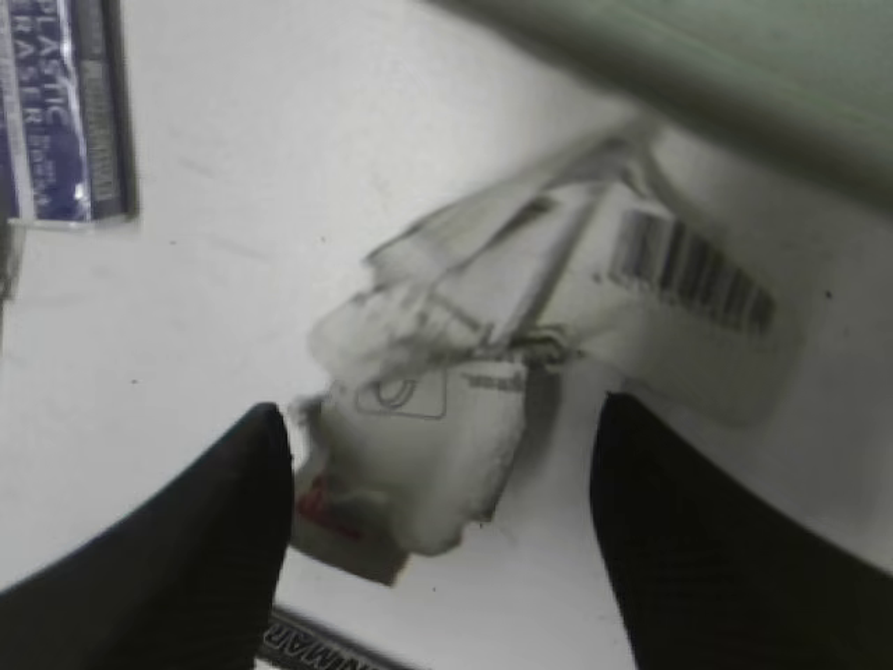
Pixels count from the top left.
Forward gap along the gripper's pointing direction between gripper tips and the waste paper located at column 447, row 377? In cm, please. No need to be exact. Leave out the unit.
1
